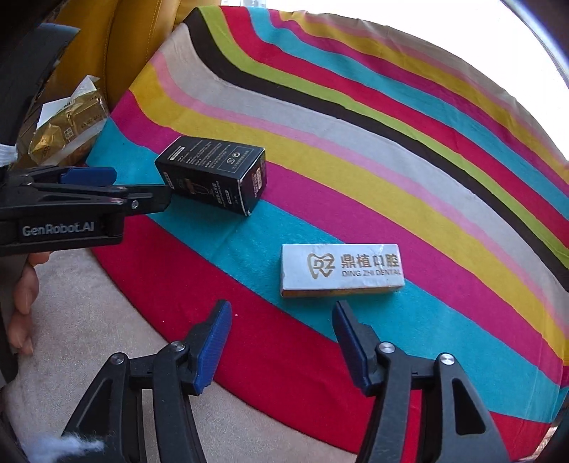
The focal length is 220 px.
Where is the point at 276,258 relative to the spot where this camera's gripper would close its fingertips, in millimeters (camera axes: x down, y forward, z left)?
(-29, 18, 4)

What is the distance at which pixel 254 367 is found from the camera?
113mm

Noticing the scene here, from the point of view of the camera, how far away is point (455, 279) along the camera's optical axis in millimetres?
137

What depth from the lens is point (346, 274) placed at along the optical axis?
0.123m

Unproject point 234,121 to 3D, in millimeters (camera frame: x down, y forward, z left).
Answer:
(-153, 232, 55)

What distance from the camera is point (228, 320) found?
110mm

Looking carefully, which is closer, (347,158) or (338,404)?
(338,404)

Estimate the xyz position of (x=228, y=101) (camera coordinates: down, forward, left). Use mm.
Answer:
(-205, 254, 73)

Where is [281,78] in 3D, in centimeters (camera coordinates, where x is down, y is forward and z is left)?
(-27.3, 28.1, -0.2)

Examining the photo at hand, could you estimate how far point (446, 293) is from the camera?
0.433ft

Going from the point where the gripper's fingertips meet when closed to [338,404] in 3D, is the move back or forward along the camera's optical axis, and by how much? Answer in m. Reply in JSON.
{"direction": "back", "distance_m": 0.028}

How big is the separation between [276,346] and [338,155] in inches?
7.14

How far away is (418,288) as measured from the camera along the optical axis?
13.5 cm

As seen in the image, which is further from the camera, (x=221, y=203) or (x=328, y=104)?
(x=328, y=104)

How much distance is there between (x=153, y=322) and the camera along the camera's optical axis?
0.123m

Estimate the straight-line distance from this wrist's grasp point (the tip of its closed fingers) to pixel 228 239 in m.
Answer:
0.061

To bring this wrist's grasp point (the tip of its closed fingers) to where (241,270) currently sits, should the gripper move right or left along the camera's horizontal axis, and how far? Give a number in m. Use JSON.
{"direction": "left", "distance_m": 0.027}

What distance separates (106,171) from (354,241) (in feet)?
0.733

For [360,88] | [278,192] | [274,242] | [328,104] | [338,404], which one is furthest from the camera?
[360,88]

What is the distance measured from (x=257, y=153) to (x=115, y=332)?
16.4 centimetres

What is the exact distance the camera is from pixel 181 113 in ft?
0.787

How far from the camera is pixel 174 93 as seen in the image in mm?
237

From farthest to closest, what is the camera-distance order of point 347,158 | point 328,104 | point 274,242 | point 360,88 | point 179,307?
point 360,88 → point 328,104 → point 347,158 → point 274,242 → point 179,307

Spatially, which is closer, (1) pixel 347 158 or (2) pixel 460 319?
(2) pixel 460 319

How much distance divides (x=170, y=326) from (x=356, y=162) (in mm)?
212

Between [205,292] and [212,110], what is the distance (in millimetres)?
244

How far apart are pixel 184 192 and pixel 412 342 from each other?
0.671 feet
